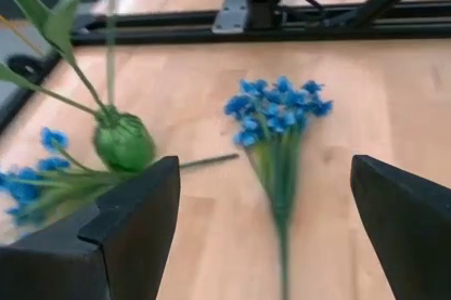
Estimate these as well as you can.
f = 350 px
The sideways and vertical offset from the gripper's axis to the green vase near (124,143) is 13.6 cm to the left and 11.2 cm down.
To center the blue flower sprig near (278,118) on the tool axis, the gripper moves 4.2 cm to the right and 8.8 cm down.
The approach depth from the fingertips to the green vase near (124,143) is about 27.1 cm.
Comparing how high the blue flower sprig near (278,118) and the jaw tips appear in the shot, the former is higher.
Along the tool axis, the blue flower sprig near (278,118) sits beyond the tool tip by 28.9 cm.
